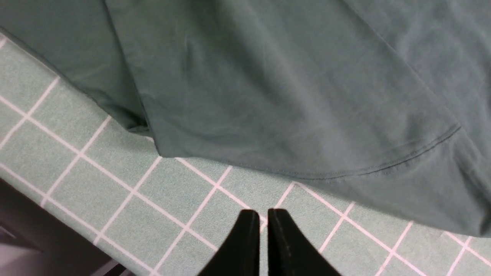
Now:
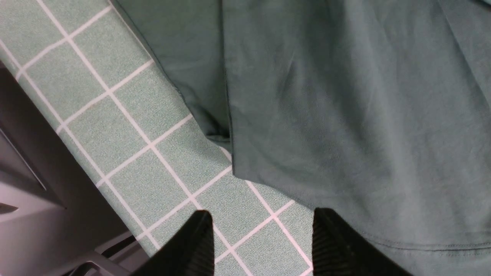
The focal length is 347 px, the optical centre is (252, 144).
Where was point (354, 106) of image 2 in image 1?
[255, 65]
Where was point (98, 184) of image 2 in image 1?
[42, 204]
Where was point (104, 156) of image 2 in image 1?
[39, 177]
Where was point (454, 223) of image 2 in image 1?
[376, 143]
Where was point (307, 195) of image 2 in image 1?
[235, 155]
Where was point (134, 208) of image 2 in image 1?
[82, 216]
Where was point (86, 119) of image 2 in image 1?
[13, 147]
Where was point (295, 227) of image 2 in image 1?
[239, 190]
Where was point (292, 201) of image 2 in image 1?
[230, 168]
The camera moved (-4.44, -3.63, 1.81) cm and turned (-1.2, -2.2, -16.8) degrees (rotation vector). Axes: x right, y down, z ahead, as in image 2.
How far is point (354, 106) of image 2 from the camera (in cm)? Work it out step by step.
In image 1: (255, 65)
Lens distortion: small
Corrected for the turn = (255, 65) rotated by (1.2, 2.2, 16.8) degrees = (292, 63)
Shift in x = 292 - 354 = -62 px
Pixels from centre = 292 - 252 = 40 px
Depth = (focal length * move right - pixels from centre * move ahead) / shift = (347 * (-4.44) - 40 * 1.81) / (-62) = (-1540.68 - 72.4) / (-62) = -1613.08 / (-62) = 26.0 cm
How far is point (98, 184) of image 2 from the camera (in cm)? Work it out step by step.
In image 1: (42, 204)
Lens distortion: small
Corrected for the turn = (42, 204) rotated by (1.2, 2.2, 16.8) degrees = (53, 136)
Shift in y = 136 - 184 = -48 px
Pixels from centre = 136 - 144 = -8 px
Depth = (focal length * move down - pixels from centre * move ahead) / shift = (347 * (-3.63) - (-8) * 1.81) / (-48) = (-1259.61 - (-14.48)) / (-48) = -1245.13 / (-48) = 25.9 cm
